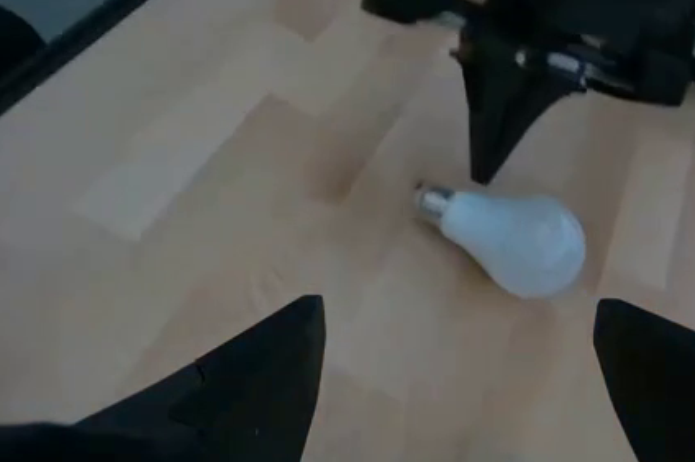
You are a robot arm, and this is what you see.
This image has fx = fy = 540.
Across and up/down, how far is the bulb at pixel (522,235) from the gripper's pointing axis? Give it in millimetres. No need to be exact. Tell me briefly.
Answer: It's 55 mm right and 55 mm down.
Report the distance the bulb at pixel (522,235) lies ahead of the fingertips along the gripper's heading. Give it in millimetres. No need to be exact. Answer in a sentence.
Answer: Along the gripper's pointing direction, the bulb at pixel (522,235) lies ahead of the fingertips by 187 mm.
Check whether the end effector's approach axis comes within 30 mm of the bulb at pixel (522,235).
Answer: no
